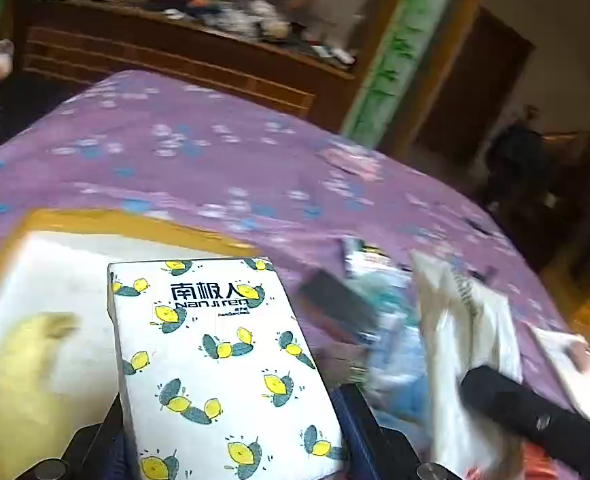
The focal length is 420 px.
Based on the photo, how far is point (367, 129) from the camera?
1.56 m

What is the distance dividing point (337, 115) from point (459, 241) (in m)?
0.81

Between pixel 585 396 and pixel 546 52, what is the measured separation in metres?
4.80

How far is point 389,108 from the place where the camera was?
150.6cm

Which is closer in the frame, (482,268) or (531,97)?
(482,268)

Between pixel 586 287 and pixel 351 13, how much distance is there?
178.8cm

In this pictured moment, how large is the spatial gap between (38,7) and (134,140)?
101.7 centimetres

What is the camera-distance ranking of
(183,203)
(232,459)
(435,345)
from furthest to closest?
(183,203) > (435,345) > (232,459)

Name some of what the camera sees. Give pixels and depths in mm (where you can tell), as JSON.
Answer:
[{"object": "pouch", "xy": [446, 335], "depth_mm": 172}, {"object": "yellow-rimmed white foam box", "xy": [0, 392]}, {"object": "purple flowered cloth", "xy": [177, 175], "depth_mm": 465}, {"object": "white tissue pack", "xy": [221, 385], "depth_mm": 92}]

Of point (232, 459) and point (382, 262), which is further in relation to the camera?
point (382, 262)

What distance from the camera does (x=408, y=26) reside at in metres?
1.33

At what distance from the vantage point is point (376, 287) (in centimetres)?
38.4

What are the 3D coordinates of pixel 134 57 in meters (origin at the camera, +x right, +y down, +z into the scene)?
(-0.471, -0.579, 1.141)

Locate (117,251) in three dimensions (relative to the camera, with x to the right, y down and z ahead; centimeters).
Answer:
(-13.7, 0.7, 30.4)

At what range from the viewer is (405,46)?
54.08 inches

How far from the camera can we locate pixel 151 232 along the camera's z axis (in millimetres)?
308

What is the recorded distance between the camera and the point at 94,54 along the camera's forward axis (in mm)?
1117

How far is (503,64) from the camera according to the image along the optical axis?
4.00 m
